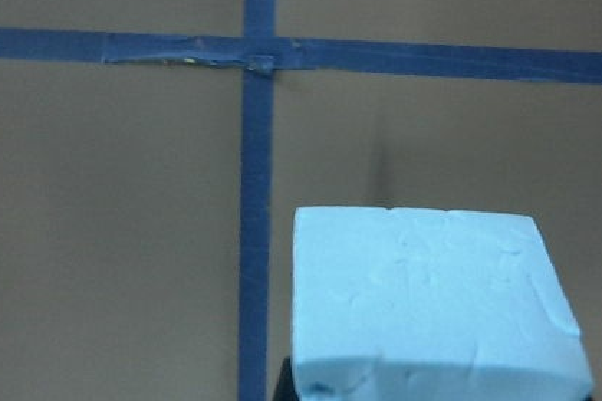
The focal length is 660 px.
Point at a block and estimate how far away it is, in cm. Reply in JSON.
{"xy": [438, 360], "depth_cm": 12.0}
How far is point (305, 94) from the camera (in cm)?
21.4
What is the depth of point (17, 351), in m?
0.232
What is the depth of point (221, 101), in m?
0.216
